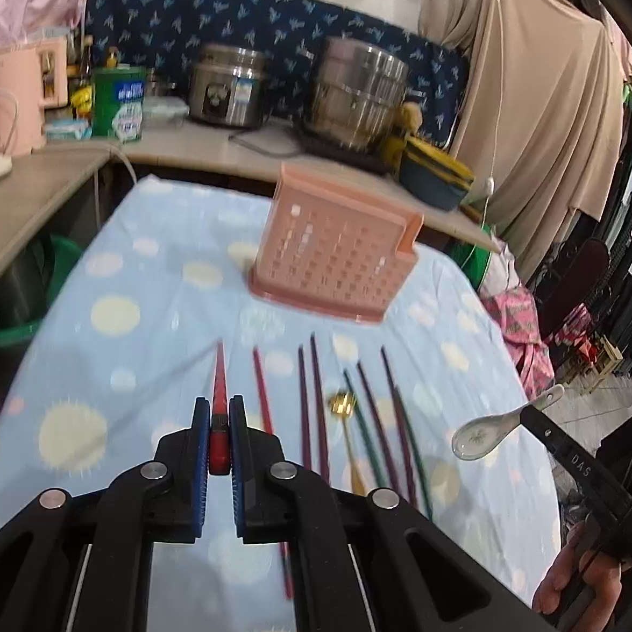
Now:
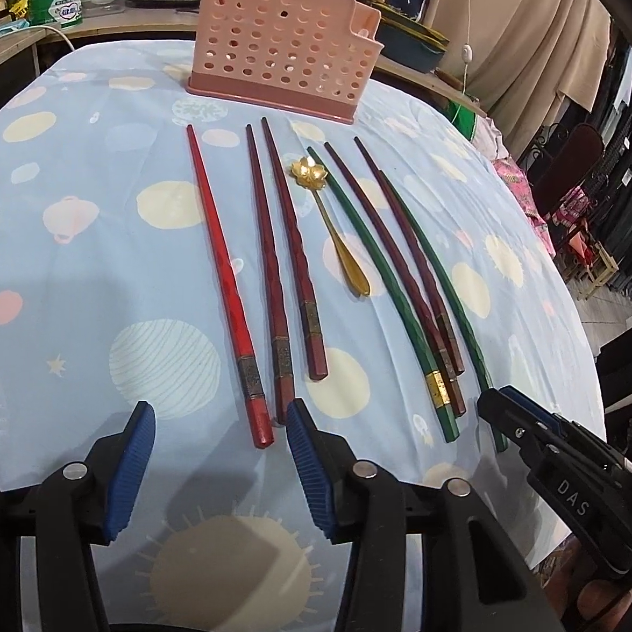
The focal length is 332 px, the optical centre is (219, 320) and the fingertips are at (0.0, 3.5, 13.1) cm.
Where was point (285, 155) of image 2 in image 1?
[326, 381]
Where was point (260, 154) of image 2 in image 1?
[308, 384]
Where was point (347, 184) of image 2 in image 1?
[368, 407]
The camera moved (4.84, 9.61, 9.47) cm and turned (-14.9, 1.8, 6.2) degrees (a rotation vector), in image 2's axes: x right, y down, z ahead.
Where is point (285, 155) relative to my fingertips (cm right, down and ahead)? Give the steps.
In image 1: (326, 381)
Lens distortion: too large to triangulate
Depth by eye ≈ 23.4 cm
Right of the camera ≈ 5.2 cm
Down from the camera ≈ -13.0 cm
From the fingertips = (right, down, depth) − fingertips = (5.2, -13.0, 23.4) − (0.0, 3.5, 13.1) = (5.2, -16.5, 10.3) cm
Would closing now pinch that exact spot? no
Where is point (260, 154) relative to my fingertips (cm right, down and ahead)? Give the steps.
In image 1: (308, 384)
Lens distortion: too large to triangulate
Depth by eye ≈ 23.0 cm
Right of the camera ≈ 3.2 cm
Down from the camera ≈ -12.7 cm
From the fingertips = (right, down, depth) − fingertips = (3.2, -12.7, 23.0) − (0.0, 3.5, 13.1) = (3.2, -16.2, 9.9) cm
Would closing now pinch that exact spot? no
